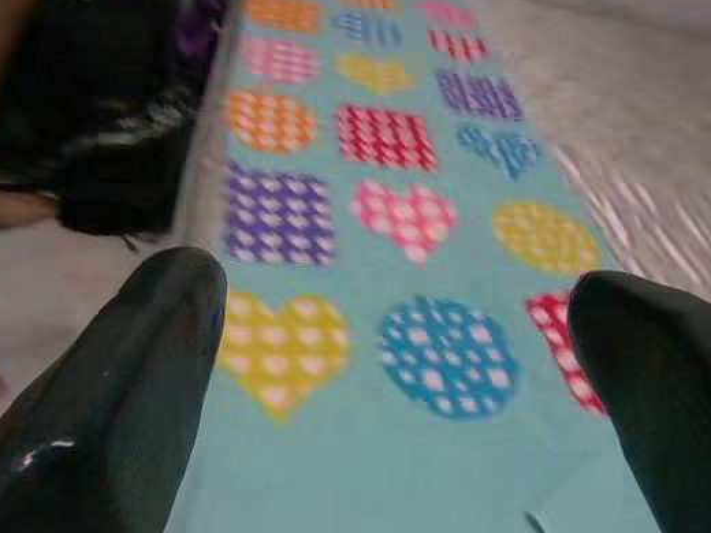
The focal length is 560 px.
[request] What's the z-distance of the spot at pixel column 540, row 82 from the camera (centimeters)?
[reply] approx. 98.7cm
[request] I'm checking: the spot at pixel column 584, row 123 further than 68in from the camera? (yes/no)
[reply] no
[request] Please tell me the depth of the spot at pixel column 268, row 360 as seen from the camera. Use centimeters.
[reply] approx. 45.3cm
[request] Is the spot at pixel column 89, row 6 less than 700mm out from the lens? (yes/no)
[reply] no
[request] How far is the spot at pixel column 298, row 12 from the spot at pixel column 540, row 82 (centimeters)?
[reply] approx. 44.8cm
